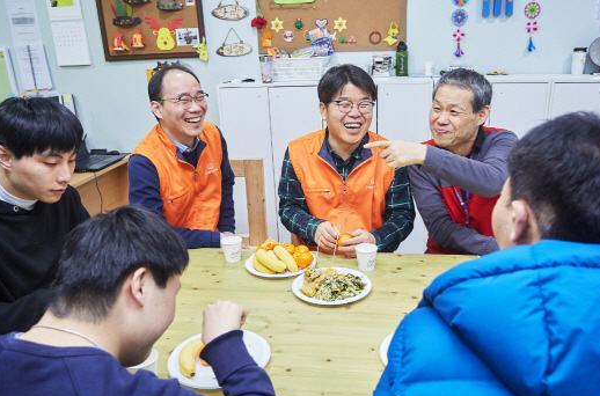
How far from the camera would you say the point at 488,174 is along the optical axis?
1.72 m

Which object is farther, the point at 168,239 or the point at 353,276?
the point at 353,276

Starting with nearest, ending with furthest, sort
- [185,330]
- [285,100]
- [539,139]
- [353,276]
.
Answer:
[539,139] → [185,330] → [353,276] → [285,100]

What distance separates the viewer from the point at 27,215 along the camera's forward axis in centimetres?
152

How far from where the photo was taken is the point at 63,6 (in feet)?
12.9

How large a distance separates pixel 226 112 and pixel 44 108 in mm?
2288

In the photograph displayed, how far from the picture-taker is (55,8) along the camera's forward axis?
3953 millimetres

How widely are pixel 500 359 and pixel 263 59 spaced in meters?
3.45

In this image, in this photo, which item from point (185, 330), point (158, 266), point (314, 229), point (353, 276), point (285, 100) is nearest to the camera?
point (158, 266)

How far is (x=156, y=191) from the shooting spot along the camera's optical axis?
215cm

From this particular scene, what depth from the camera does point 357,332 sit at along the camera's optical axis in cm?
126

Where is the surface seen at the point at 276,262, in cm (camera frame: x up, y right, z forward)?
(-24, -8, 163)

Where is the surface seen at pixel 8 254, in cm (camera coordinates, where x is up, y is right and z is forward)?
(-18, -91, 145)

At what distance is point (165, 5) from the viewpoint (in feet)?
12.3

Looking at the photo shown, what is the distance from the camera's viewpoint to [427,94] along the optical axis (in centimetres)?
332

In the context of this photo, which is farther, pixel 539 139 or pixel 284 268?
pixel 284 268

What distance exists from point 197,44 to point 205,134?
170cm

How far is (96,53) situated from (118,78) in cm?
26

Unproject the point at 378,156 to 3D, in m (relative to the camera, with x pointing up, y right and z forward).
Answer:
(0.20, 0.38, 2.16)

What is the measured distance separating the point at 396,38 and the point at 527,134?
3.08m

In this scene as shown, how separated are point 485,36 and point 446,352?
11.3 ft

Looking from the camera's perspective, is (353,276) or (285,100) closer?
(353,276)

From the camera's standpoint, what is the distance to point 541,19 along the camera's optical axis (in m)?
3.41
